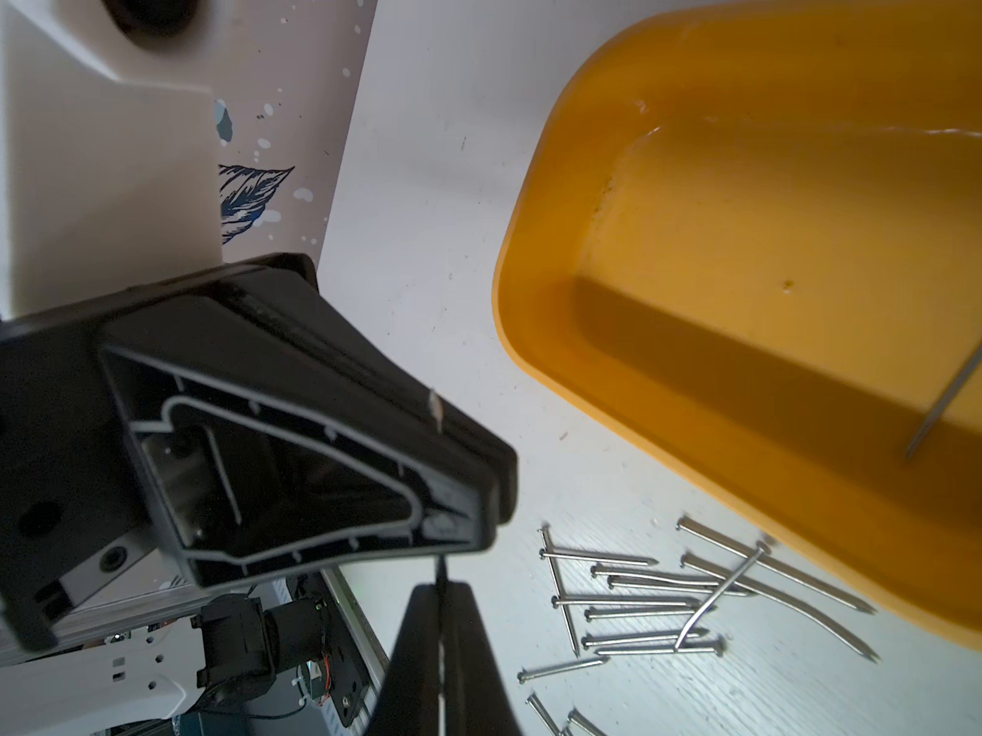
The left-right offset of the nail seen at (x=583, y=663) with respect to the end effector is 0.089 meters to the right.
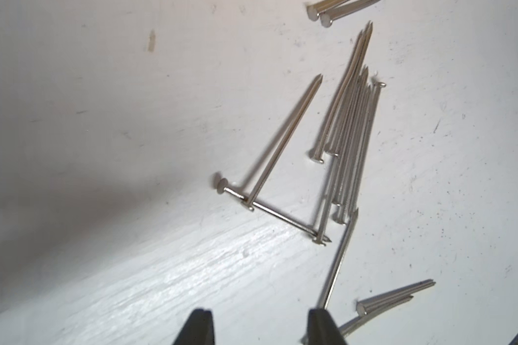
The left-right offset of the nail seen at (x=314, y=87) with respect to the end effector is 0.025 meters to the right.
